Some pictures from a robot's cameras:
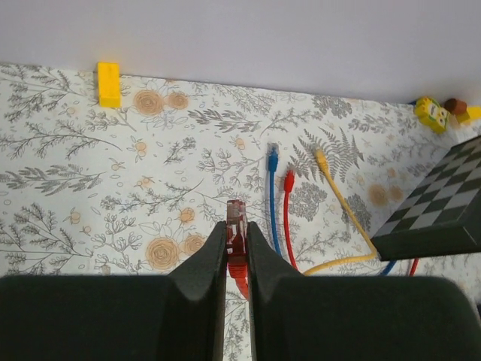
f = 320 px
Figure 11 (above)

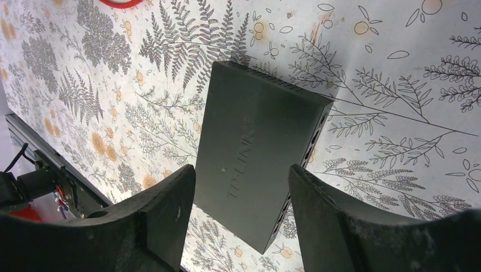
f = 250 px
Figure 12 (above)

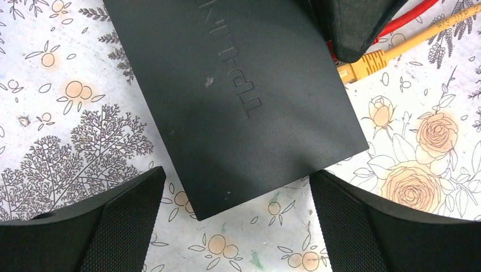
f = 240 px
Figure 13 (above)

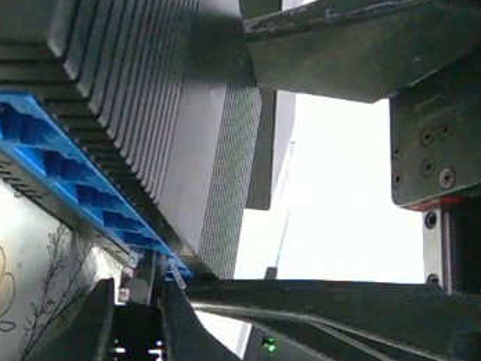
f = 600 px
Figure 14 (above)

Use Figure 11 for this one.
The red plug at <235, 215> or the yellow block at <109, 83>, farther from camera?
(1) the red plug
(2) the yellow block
(2)
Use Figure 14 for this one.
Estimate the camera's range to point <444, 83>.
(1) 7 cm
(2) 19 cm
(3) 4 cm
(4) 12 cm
(2)
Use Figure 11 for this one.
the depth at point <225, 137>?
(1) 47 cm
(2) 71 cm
(1)
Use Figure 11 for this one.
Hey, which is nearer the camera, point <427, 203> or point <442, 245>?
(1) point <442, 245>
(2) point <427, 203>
(1)
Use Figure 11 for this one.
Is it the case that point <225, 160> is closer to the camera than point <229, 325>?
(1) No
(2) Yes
(1)
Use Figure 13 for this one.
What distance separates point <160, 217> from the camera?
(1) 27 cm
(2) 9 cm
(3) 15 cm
(3)
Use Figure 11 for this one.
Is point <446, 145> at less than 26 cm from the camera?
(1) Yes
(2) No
(2)
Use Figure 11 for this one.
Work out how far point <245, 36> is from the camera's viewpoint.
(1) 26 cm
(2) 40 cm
(2)
